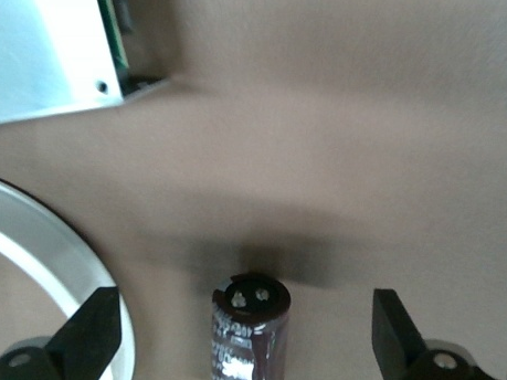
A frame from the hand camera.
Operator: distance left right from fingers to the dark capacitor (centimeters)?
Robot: Roughly 0.2 centimetres right.
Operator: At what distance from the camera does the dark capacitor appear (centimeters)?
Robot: Somewhere near 15.2 centimetres.
